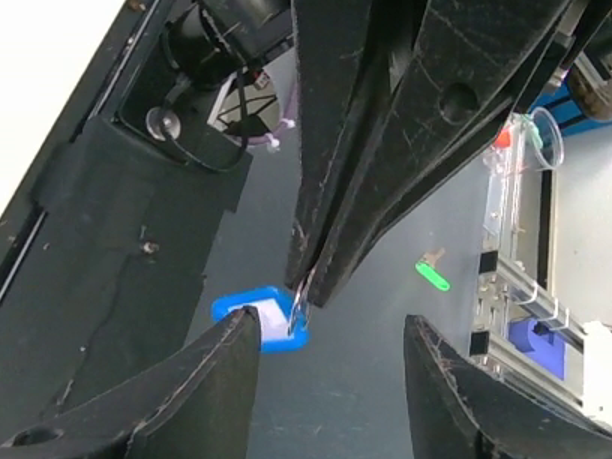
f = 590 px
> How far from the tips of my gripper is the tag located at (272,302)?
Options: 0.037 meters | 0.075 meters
0.037 meters
